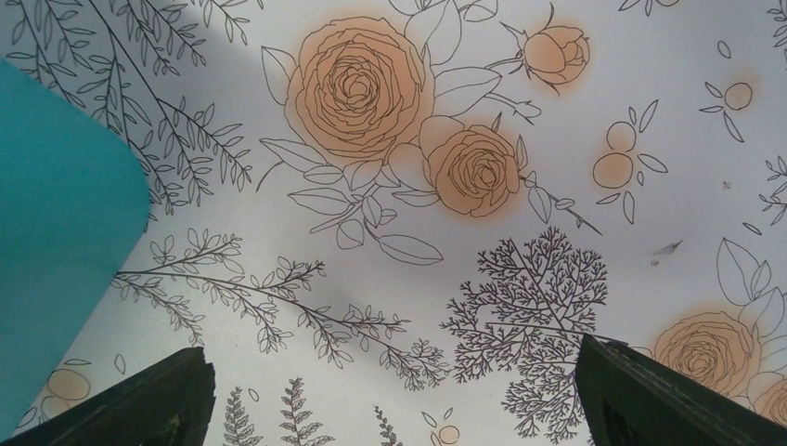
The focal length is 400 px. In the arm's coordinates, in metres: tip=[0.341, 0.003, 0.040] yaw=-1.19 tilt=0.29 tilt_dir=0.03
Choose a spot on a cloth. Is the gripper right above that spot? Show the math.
Cloth: at (464, 307)
Where the gripper would land: (394, 315)
Error right in the picture ≈ 0.024 m
Error up in the picture ≈ 0.002 m
Picture right, in the arm's axes = (cos(yaw), sin(yaw)) = (cos(-1.19), sin(-1.19)) = (0.372, -0.928)
Picture up, in the arm's axes = (-sin(yaw), cos(yaw)) = (0.928, 0.372)
Move = error right × picture right + error up × picture up = 0.024 × (0.372, -0.928) + 0.002 × (0.928, 0.372) = (0.011, -0.022) m
Target = tip + move = (0.341, 0.003) + (0.011, -0.022) = (0.352, -0.019) m
Length of the move = √(0.011² + (-0.022)²) = 0.025 m
Lined up (within 0.02 m)? 0.025 ≥ 0.02, so no
